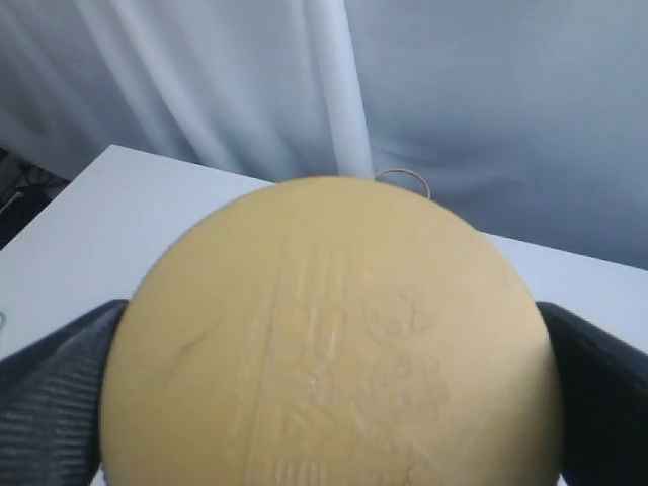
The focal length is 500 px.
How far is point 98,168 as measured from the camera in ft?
3.588

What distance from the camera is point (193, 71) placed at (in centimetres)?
92.0

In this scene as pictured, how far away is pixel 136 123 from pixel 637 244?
1.082 m

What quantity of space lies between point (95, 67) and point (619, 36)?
102.4 centimetres

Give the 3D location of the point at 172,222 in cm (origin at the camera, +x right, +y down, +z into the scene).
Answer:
(-27.8, -0.1, 92.7)

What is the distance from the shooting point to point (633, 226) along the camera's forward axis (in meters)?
0.776

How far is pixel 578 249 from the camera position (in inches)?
34.36

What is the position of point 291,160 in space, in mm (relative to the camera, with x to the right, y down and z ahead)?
(-64, -126, 1007)

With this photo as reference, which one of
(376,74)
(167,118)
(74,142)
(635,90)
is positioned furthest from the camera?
(74,142)

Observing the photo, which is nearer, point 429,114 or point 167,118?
point 429,114

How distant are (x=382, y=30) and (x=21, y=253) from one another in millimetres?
789

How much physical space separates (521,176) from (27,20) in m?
1.097

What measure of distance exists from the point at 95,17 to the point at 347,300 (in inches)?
41.02

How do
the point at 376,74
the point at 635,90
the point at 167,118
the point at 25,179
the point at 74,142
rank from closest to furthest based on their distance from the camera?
the point at 635,90 < the point at 376,74 < the point at 167,118 < the point at 74,142 < the point at 25,179

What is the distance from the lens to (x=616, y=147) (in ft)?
2.266

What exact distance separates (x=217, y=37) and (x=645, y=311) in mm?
736

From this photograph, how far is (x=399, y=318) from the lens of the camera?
0.266 ft

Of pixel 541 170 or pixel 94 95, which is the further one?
pixel 94 95

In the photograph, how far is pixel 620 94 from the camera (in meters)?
0.630

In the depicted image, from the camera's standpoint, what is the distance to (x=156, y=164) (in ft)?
3.458

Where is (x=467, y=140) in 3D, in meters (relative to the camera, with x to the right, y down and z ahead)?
(0.234, -0.134, 0.810)

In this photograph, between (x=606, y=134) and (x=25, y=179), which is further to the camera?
(x=25, y=179)

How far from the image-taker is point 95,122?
134.2 centimetres
